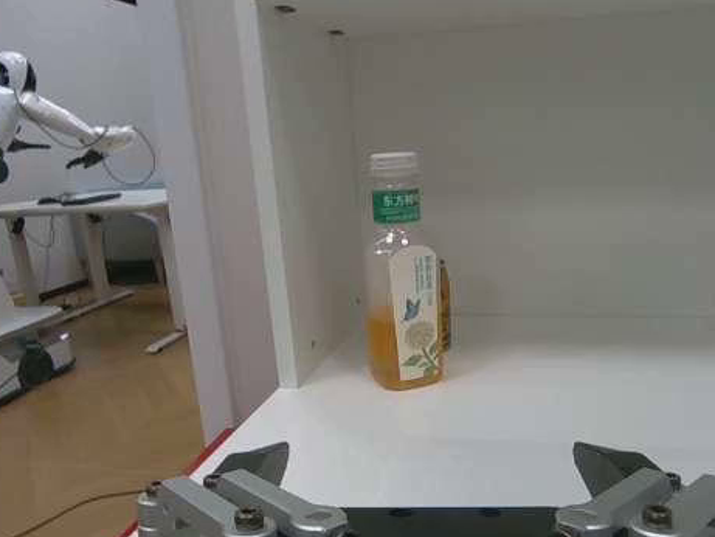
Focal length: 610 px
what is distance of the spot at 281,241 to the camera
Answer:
~53 centimeters
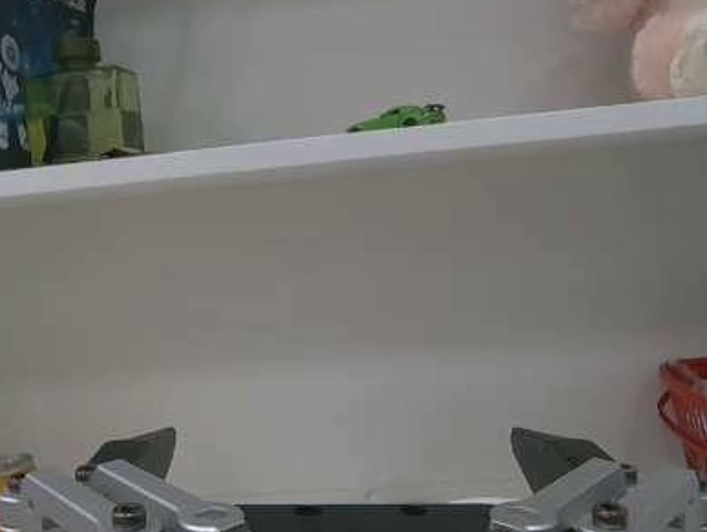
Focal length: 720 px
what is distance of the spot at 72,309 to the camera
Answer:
~75 centimeters
